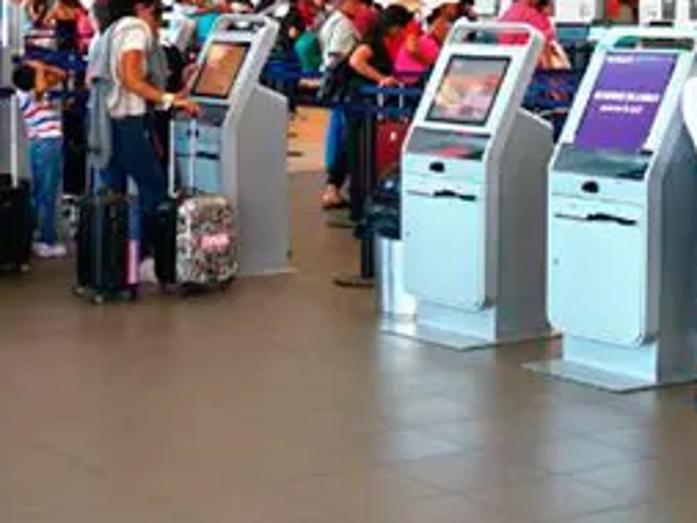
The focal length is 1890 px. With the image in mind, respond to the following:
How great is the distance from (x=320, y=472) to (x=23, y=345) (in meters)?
2.72

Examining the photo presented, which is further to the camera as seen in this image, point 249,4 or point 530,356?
point 249,4

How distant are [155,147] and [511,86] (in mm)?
2741

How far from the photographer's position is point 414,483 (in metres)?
6.43

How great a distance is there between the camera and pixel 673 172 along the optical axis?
7868mm

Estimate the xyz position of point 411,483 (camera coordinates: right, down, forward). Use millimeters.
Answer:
(214, 746, 6431)

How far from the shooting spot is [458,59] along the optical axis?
9.20 m

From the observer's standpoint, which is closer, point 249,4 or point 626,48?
point 626,48

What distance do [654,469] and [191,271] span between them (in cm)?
423

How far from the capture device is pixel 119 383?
26.3ft

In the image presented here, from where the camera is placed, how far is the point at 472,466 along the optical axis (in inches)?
263

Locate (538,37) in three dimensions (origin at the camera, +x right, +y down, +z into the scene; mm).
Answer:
(888, -1049, 8785)

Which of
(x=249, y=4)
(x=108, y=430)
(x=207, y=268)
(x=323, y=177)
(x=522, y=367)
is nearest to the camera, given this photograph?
(x=108, y=430)

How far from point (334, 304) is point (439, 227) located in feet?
4.52

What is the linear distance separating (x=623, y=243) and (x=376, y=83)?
4.75 m

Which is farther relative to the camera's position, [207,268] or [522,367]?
[207,268]

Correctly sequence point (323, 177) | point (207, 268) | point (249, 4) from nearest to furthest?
point (207, 268) < point (323, 177) < point (249, 4)

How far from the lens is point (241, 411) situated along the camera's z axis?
7511 mm

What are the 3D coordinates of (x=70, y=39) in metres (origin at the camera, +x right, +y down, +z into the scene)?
(-1.93, -1.54, 13.03)

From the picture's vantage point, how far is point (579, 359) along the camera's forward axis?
27.4 feet

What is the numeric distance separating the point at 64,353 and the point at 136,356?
0.33 meters

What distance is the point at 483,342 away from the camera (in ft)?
29.4

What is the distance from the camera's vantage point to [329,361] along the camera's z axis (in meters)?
8.56
